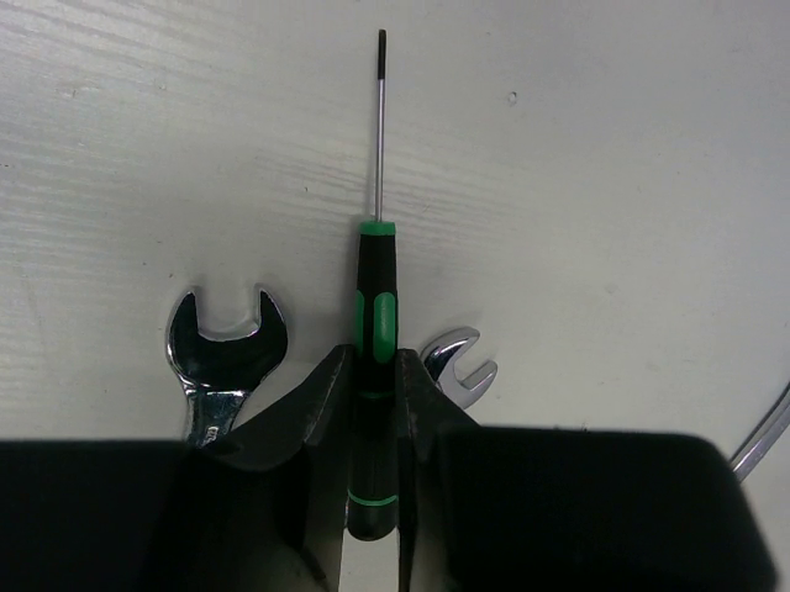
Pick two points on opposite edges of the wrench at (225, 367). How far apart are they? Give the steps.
Actual span ≈ 2.6 cm
Opposite edges: (173, 369), (274, 367)
Apparent span = √((274 - 173)² + (369 - 367)²) = 101 px
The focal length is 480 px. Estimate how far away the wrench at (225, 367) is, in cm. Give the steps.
Distance = focal length · actual span / apparent span = 480 · 2.6 / 101 = 12.4 cm
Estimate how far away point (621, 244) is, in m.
0.174
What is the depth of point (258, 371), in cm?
13.5
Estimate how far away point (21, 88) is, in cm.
9.8
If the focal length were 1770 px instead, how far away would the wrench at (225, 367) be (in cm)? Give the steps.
Distance = focal length · actual span / apparent span = 1770 · 2.6 / 101 = 45.6 cm
